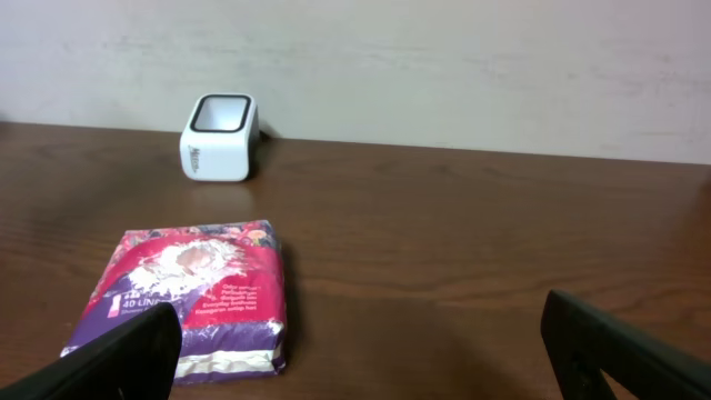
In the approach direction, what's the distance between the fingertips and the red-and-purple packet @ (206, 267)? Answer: That'd be 0.138 metres.
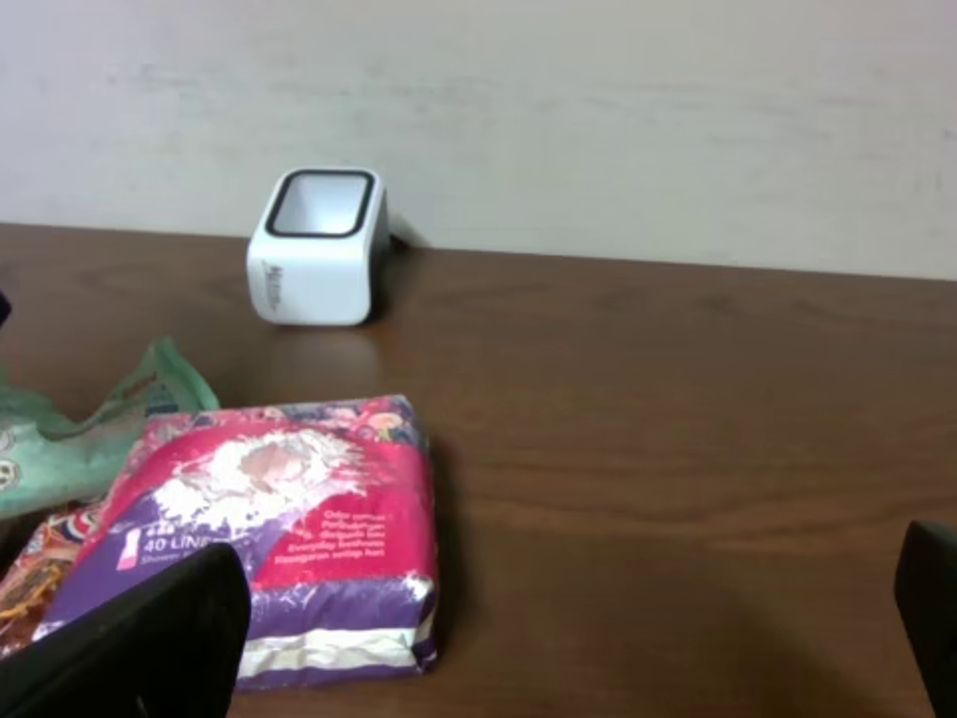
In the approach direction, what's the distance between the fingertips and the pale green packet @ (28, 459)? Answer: That'd be 0.162 metres.
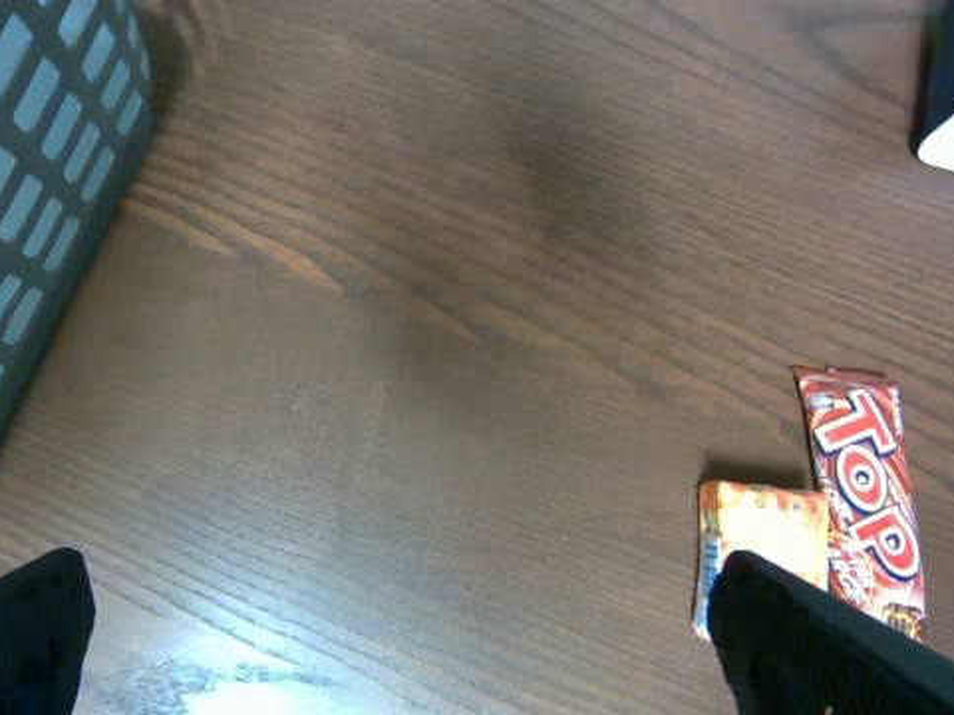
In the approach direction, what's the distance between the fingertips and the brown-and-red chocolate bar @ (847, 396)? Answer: That'd be 0.226 metres.
